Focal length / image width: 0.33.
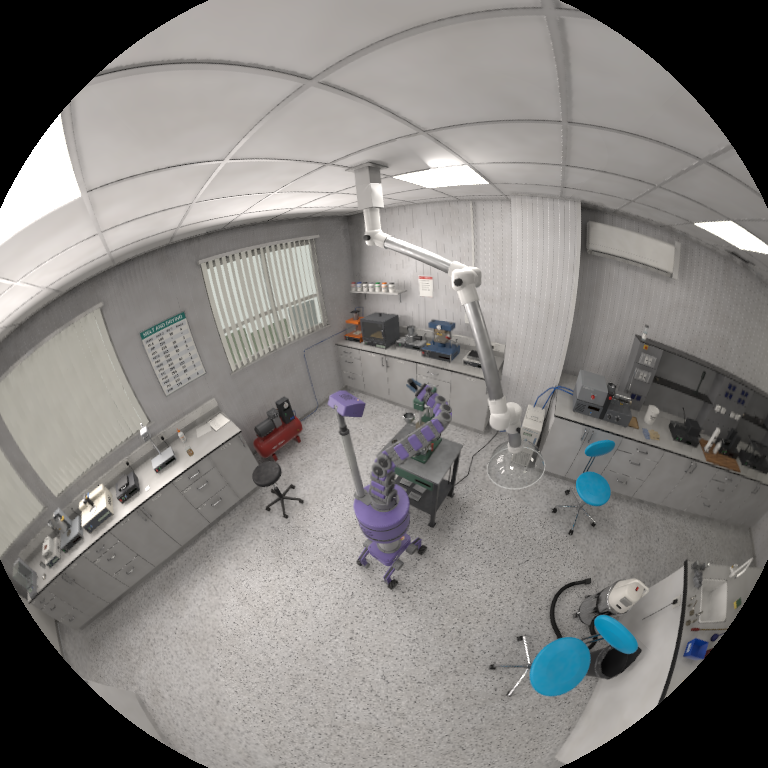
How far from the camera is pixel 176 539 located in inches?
69.44

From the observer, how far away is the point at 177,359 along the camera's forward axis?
212.4cm

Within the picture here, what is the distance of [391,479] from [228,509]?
2400mm

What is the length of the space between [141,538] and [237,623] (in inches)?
51.56

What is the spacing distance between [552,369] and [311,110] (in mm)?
3041

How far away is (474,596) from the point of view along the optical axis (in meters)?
1.533

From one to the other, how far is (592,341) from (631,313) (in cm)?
63.4

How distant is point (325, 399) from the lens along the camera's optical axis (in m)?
4.236

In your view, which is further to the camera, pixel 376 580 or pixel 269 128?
pixel 376 580

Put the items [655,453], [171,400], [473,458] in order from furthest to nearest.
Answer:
[473,458] > [171,400] > [655,453]

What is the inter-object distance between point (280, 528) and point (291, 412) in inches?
59.67

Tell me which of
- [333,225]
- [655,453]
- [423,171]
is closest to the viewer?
[423,171]

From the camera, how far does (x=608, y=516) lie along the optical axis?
1765 millimetres

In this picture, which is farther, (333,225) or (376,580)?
(333,225)

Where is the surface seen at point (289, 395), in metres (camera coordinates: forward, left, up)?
(3.603, 1.404, -0.171)

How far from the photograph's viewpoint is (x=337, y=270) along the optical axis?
12.143ft

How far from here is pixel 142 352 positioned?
176.6 cm

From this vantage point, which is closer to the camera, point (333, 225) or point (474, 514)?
point (474, 514)

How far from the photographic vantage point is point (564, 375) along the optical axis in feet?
8.690

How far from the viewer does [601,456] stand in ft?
6.234

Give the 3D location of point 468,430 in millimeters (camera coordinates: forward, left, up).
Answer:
(3349, -1168, -643)

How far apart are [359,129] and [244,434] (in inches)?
137.20

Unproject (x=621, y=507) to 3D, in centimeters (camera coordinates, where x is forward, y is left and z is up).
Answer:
(177.9, -276.4, -143.7)
